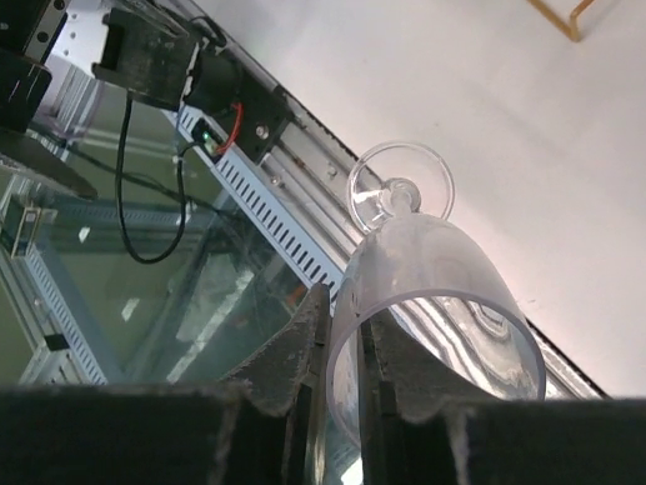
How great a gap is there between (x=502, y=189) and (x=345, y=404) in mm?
310

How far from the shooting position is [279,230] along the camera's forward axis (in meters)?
0.52

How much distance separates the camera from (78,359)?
2.407ft

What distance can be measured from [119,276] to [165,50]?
1.207 ft

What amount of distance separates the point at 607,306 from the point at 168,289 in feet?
1.64

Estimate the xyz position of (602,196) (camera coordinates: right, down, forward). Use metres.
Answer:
(0.208, -0.034, 0.349)

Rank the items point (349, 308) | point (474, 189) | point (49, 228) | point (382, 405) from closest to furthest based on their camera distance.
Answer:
1. point (382, 405)
2. point (349, 308)
3. point (474, 189)
4. point (49, 228)

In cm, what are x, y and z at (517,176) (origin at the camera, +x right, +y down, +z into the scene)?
(15.7, -5.3, 38.4)

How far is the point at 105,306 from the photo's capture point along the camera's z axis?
71.2cm

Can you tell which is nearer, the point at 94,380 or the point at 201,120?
the point at 201,120

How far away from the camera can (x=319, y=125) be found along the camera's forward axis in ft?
1.63

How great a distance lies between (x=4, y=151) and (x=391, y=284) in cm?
20.9

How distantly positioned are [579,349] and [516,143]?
16.7 centimetres

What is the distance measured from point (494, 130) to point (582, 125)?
67 mm

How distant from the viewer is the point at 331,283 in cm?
48.1

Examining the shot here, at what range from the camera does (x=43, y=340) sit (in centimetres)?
75.9

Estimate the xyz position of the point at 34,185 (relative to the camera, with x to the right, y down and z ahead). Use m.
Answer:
(-0.470, -0.093, 0.816)

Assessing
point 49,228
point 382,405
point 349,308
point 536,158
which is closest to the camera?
point 382,405

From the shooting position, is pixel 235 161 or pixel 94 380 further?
pixel 94 380

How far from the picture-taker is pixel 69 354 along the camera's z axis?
74.5cm

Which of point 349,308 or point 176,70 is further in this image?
point 176,70

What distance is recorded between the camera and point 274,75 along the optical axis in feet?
1.74

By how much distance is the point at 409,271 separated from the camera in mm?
131
